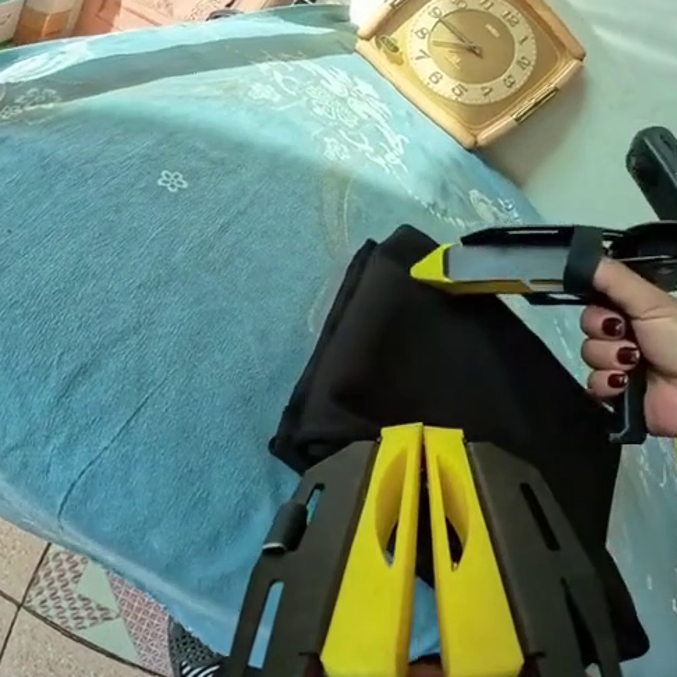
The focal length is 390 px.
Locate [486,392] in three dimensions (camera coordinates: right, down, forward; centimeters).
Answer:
(12.0, 4.1, 30.2)

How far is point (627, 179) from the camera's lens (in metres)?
0.840

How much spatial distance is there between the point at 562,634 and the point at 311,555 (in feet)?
0.174

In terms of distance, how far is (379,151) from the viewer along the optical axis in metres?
0.569

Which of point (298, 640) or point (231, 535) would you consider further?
point (231, 535)

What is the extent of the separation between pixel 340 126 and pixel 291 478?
0.499 m

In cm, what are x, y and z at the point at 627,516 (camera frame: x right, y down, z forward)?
(47.0, 27.0, 47.4)

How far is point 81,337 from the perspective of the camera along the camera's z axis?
200mm

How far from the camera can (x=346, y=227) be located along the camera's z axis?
0.407 m

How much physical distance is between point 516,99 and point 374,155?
20.80 inches

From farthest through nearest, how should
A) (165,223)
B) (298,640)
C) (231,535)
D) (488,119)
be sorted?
(488,119) > (165,223) > (231,535) > (298,640)

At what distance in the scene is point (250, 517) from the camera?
207 millimetres

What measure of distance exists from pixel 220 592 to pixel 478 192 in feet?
2.559

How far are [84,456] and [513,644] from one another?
0.201 meters

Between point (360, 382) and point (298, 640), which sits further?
point (360, 382)

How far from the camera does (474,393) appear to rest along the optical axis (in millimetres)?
295

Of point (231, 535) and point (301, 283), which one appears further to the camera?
point (301, 283)

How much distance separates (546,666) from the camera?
4.2 cm

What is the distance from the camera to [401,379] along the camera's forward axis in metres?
0.261

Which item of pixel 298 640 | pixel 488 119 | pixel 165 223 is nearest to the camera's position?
pixel 298 640

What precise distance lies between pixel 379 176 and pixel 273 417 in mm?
394

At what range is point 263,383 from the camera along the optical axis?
0.256 metres

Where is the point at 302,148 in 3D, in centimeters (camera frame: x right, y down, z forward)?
(-4.8, -22.1, 44.4)
